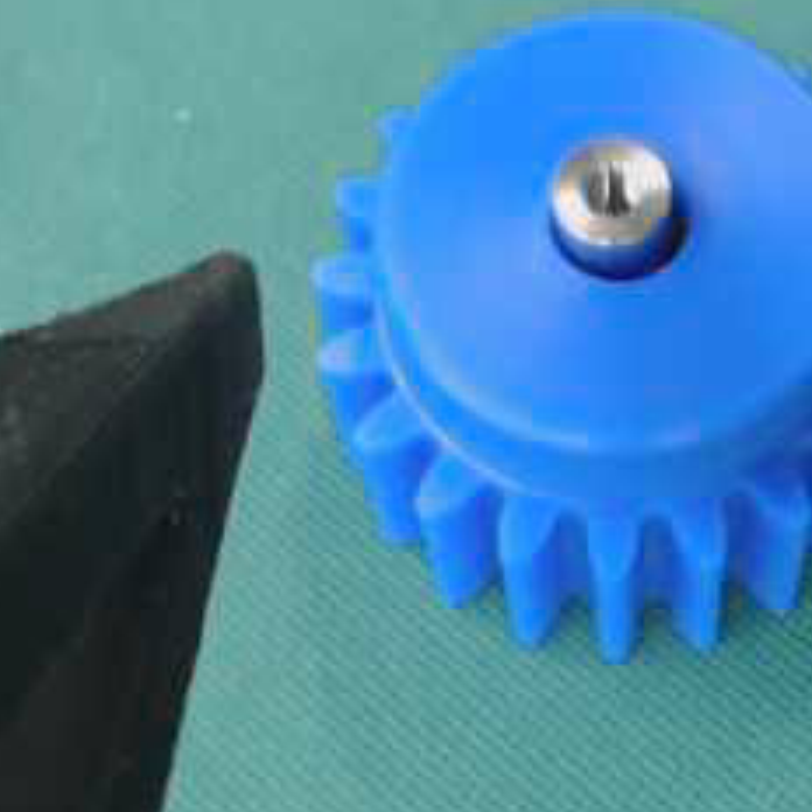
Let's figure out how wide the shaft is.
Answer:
1.3 cm
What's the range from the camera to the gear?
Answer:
21.7 cm
